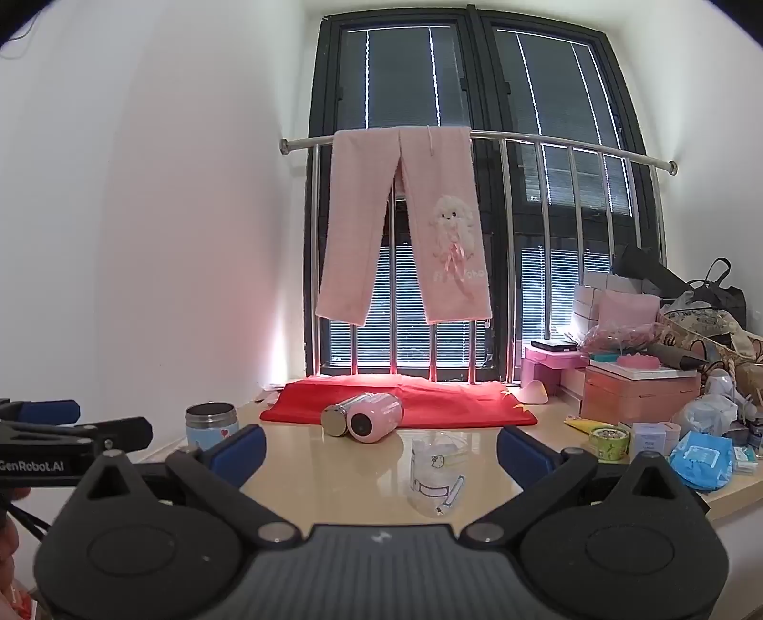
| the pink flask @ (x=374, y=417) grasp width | 3 inches |
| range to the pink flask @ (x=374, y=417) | 25 inches |
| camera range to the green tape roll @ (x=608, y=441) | 20 inches |
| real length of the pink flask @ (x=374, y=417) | 5 inches |
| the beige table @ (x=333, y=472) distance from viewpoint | 21 inches |
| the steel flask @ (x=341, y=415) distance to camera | 27 inches |
